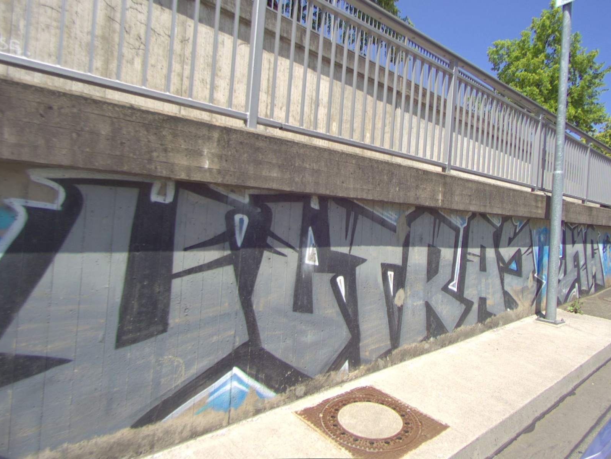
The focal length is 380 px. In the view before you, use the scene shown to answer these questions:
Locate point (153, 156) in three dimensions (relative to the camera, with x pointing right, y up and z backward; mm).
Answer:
(-816, 377, -2077)

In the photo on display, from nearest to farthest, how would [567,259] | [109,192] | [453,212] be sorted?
[109,192]
[453,212]
[567,259]

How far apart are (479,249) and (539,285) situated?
6.17 ft

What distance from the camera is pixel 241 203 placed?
2523mm

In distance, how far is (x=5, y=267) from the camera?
1779 millimetres

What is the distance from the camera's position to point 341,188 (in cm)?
289

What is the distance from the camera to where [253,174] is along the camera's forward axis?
2.42 meters

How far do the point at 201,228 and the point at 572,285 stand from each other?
6.70 metres

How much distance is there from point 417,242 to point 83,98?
2.94 m

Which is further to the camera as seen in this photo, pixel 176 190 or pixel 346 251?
pixel 346 251

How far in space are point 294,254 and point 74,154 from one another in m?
1.46

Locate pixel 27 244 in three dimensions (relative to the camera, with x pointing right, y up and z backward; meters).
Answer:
(-1.30, -0.07, -1.84)

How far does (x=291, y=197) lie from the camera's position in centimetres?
273

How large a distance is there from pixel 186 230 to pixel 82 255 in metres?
0.55

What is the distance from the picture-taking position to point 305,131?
288 cm

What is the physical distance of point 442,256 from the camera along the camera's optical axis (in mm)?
3933

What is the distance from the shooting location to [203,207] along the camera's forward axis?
2.35 m

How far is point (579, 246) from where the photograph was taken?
660 cm

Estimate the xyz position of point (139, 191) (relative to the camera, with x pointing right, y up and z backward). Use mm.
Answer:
(-902, 203, -2115)

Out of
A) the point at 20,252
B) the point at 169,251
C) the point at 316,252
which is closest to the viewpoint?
the point at 20,252

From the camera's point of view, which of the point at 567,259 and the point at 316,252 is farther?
the point at 567,259

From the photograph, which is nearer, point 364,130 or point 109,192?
point 109,192

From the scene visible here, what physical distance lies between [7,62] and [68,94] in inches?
12.0
